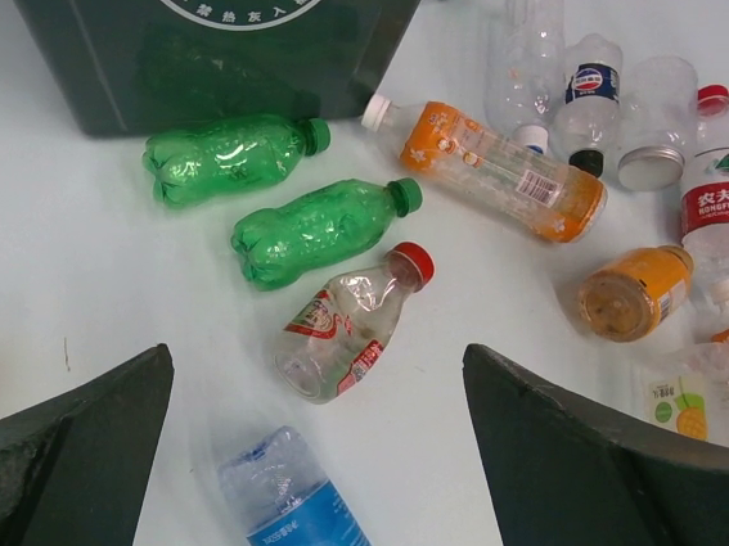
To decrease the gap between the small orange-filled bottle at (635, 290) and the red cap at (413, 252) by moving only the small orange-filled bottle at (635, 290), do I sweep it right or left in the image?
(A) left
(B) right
(A)
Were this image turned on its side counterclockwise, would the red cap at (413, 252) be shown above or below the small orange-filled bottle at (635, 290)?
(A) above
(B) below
(B)
